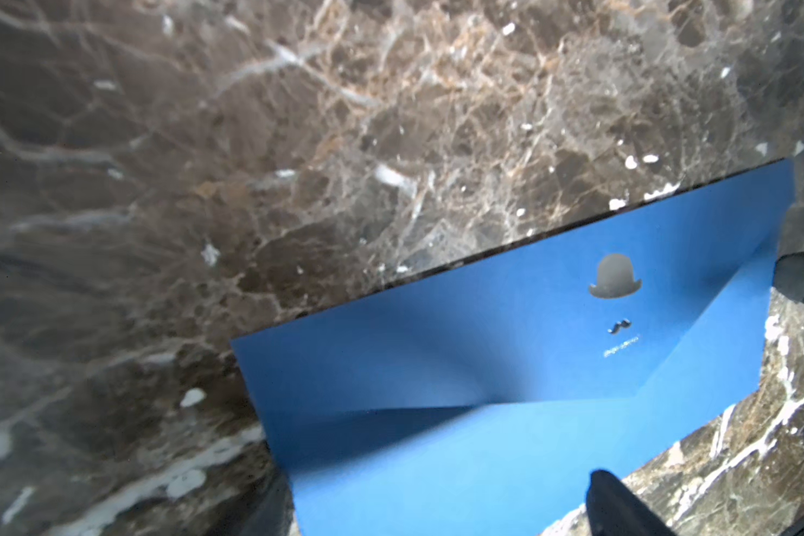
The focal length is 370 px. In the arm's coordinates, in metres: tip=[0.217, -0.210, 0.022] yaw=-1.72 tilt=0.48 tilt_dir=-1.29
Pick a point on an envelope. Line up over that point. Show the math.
Envelope: pixel (481, 415)
Spot straight below the gripper: (408, 449)
Error right in the picture ~ 0.025 m
Error up in the picture ~ 0.004 m
Picture right, in the arm's axes = (cos(yaw), sin(yaw)) = (cos(-1.72), sin(-1.72)) = (-0.149, -0.989)
Picture up, in the arm's axes = (-sin(yaw), cos(yaw)) = (0.989, -0.149)
Move = error right * picture right + error up * picture up = 0.025 * (-0.149, -0.989) + 0.004 * (0.989, -0.149) = (0.000, -0.025) m
Target = tip + move = (0.217, -0.210) + (0.000, -0.025) = (0.217, -0.235) m
Length of the move = sqrt(0.000**2 + (-0.025)**2) = 0.025 m
Lined up before moving (within 0.02 m)? 0.025 >= 0.02, so no
